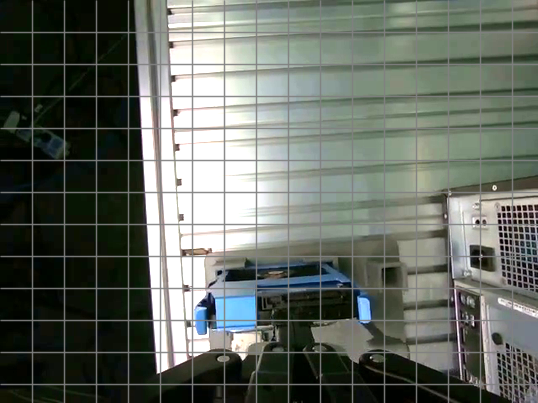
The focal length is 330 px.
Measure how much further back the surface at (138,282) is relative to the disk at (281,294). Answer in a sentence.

The depth gap between the disk at (281,294) and the farther surface at (138,282) is 95.9 centimetres.

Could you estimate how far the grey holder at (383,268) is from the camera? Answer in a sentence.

The depth at the grey holder at (383,268) is 35.2 centimetres.

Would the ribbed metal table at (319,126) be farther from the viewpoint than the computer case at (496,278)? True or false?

True

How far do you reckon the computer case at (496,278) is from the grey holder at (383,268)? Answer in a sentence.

The distance from the computer case at (496,278) to the grey holder at (383,268) is 10.5 centimetres.

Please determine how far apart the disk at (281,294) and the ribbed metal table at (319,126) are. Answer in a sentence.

The actual distance between the disk at (281,294) and the ribbed metal table at (319,126) is close to 22.4 centimetres.

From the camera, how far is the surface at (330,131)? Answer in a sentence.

The depth at the surface at (330,131) is 38.1 centimetres.

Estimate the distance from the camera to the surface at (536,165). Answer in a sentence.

In camera coordinates, the surface at (536,165) has a depth of 38.5 centimetres.

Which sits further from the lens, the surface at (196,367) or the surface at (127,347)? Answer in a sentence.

From the camera's viewpoint, the farther of the surface at (127,347) and the surface at (196,367) is the surface at (127,347).

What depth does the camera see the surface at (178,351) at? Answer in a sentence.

Along the camera's viewing axis, the surface at (178,351) is 37.0 centimetres out.

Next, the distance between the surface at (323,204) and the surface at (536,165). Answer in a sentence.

As the crow flies, the surface at (323,204) to the surface at (536,165) is 25.6 centimetres.

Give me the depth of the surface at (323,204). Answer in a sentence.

The range from the camera to the surface at (323,204) is 37.8 centimetres.

